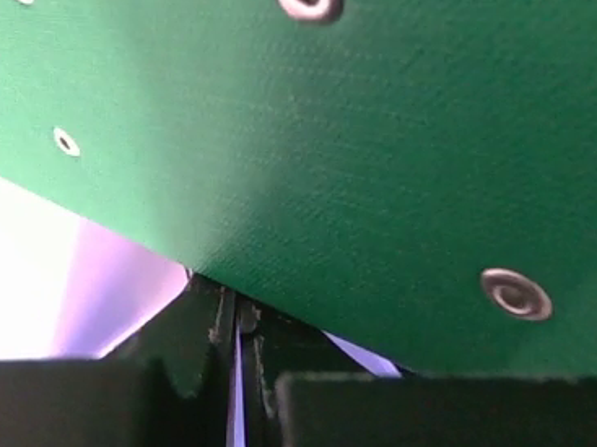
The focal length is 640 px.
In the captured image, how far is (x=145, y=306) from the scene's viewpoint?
28.4 cm

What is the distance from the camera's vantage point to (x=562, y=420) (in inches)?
1.36

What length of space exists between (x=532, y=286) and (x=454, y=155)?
1.7 cm

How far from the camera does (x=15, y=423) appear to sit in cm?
3.2

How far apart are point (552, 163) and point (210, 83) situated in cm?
3.9

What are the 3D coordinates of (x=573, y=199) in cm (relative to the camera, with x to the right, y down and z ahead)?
(2.4, -0.2, 5.7)

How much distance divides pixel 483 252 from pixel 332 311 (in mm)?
31

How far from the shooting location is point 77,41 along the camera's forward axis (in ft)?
0.280

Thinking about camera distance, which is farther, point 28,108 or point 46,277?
point 46,277

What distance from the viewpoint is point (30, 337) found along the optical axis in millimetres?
284

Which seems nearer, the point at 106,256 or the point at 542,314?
the point at 542,314

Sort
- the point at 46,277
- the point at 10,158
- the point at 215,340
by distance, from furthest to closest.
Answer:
the point at 46,277 → the point at 10,158 → the point at 215,340

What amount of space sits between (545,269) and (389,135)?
0.066 feet

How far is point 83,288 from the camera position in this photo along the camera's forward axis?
0.287 meters

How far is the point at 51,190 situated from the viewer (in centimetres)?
12.9

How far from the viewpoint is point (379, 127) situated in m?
0.064

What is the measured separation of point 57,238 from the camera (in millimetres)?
271

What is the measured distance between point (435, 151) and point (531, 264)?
0.015 meters

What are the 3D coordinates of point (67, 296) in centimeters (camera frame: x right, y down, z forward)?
(-10.6, 3.3, 28.7)

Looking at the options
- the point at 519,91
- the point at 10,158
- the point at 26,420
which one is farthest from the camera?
the point at 10,158

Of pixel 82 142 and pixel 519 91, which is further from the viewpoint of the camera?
pixel 82 142

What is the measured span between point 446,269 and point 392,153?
0.016 meters

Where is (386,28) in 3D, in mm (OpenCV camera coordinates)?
(8, -17, 56)
